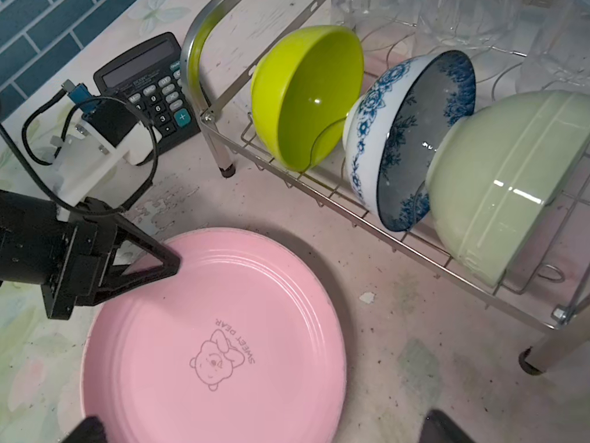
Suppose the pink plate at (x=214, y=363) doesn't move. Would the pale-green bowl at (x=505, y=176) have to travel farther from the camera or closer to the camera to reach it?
farther

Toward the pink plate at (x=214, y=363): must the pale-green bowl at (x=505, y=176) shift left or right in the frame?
left

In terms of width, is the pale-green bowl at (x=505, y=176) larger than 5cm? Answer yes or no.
yes

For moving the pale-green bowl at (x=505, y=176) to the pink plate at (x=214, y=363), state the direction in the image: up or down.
down

